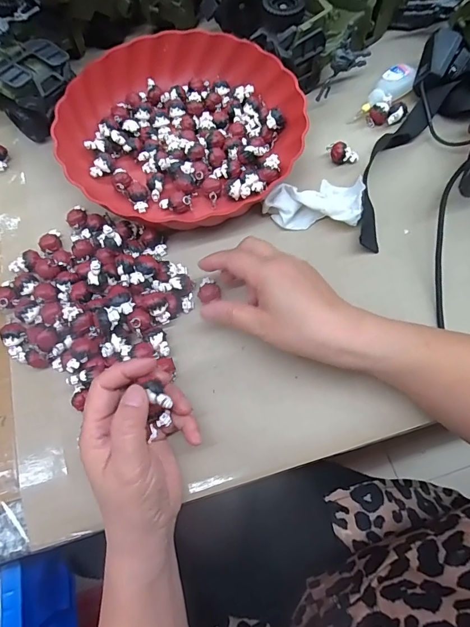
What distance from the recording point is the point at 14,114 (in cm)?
41.2

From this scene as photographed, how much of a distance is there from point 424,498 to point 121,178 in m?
0.43

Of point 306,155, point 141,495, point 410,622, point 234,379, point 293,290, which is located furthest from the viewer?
point 306,155

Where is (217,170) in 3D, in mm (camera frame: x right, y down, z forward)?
(-18, -149, 408)

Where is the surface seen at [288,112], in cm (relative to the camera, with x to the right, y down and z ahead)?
(5.6, -21.2, 41.0)

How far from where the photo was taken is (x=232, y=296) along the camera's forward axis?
36.1cm

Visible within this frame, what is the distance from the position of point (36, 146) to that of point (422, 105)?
0.43 meters

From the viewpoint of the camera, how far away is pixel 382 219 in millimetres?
379

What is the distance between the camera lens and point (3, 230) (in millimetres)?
398

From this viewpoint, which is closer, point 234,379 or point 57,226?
point 234,379

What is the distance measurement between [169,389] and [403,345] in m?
0.17

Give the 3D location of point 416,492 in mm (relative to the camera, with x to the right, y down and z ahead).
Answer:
(173, 170, 371)

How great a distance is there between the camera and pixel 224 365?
33.7cm

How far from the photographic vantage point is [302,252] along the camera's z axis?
0.38m

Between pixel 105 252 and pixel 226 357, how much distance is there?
0.15 m

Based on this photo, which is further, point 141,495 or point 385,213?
point 385,213

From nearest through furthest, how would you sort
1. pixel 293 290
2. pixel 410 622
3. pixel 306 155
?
pixel 410 622, pixel 293 290, pixel 306 155

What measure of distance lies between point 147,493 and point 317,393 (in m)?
0.15

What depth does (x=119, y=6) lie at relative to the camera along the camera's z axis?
474 mm

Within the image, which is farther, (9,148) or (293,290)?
(9,148)

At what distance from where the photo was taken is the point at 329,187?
37.6 centimetres

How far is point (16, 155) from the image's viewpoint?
43.5 centimetres

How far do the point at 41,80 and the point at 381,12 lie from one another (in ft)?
1.28
